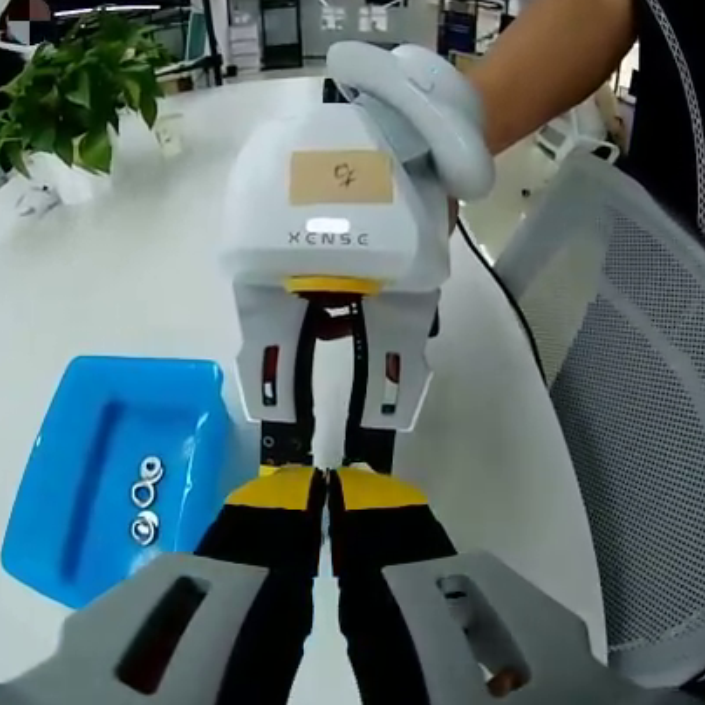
I need to know which is nearer the camera, the tan sticker located at (344, 177) or the blue container located at (119, 412).
tan sticker
Using depth, how far is the blue container located at (119, 412) from the tan sticker located at (344, 177)? I need it in metres. Digits only.
0.254
What is the longest dimension of the tan sticker located at (344, 177)? I need it in metres. Digits only.
0.025
